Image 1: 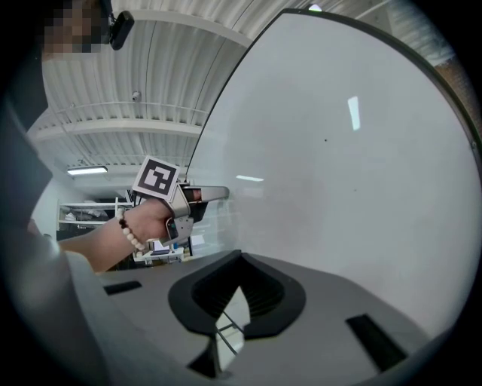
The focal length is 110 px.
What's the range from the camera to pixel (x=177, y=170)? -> 18.5 centimetres
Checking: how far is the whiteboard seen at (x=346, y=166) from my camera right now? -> 9.2 centimetres
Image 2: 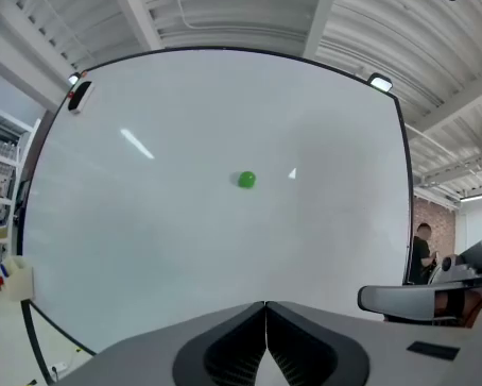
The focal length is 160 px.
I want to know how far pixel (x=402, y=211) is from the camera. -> 27.2 centimetres
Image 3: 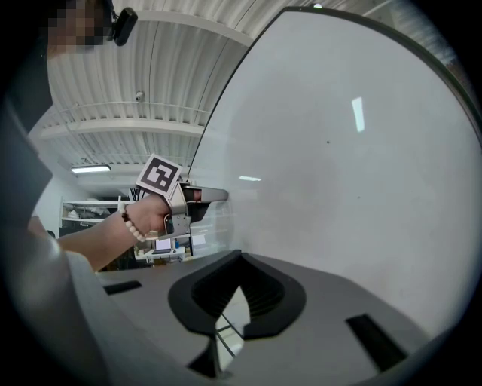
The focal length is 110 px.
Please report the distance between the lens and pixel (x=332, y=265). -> 9.0 centimetres
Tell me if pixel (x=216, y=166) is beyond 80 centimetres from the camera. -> Nope
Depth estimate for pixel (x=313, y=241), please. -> 11.3 centimetres
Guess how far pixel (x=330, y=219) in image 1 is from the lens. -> 10.6 centimetres
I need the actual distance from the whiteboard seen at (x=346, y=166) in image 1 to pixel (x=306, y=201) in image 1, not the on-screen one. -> 6.1 centimetres
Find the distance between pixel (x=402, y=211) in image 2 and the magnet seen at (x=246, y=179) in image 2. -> 38.1 centimetres
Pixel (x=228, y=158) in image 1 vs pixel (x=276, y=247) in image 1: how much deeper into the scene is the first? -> 13.2 centimetres
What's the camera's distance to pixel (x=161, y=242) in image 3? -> 193.8 centimetres
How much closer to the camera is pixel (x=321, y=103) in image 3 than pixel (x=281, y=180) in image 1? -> 6.5 centimetres
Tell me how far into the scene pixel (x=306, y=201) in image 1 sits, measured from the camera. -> 13.1 centimetres
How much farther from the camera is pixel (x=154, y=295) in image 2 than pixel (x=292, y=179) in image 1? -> 10.8 centimetres
